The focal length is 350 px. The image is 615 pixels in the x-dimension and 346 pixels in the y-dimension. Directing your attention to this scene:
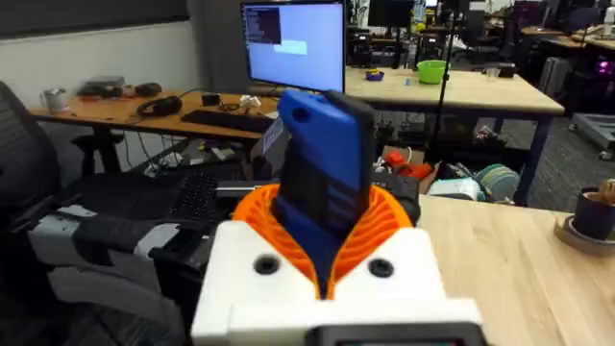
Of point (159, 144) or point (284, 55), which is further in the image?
point (159, 144)

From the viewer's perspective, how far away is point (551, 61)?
167.40 inches

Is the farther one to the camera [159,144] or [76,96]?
[159,144]

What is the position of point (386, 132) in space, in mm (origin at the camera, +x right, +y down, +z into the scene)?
(595, -280, 2782)

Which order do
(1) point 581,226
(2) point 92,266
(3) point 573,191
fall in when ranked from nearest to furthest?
(2) point 92,266 < (1) point 581,226 < (3) point 573,191

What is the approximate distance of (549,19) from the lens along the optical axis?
532.8cm

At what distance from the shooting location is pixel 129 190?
5.391 ft

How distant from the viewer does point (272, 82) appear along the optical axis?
5.357 feet

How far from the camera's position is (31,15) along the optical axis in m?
1.79

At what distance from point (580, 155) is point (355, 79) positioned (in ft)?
7.42

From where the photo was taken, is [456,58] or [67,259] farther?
[456,58]

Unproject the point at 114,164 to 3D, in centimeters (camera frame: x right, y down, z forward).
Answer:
(-109.0, -1.5, 194.4)

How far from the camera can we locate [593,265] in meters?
0.65

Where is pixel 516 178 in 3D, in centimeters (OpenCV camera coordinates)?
(60.4, 3.2, 103.4)

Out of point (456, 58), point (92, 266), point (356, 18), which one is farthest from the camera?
point (456, 58)

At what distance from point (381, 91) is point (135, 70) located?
1.71 m

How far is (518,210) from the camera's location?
0.81m

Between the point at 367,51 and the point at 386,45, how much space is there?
76.37 inches

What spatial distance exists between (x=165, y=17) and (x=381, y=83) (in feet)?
5.61

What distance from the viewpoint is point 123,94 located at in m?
1.98

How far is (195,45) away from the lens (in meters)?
3.04

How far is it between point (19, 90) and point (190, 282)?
2037 mm

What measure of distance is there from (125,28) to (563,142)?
3.85m
